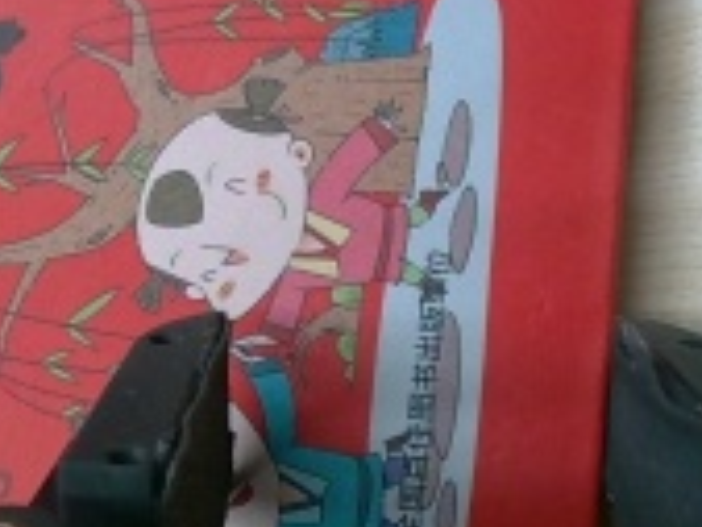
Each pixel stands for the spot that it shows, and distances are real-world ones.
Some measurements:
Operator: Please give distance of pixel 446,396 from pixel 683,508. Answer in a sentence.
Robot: It comes to 1.2 in.
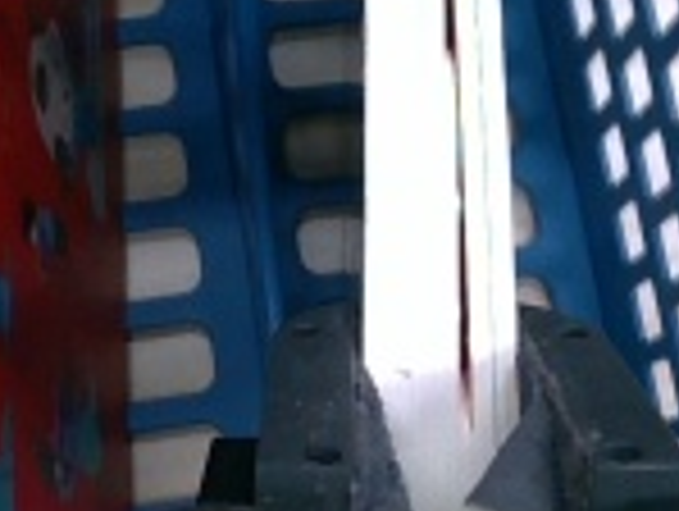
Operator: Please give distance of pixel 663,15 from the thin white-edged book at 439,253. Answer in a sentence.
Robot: It comes to 4.5 in.
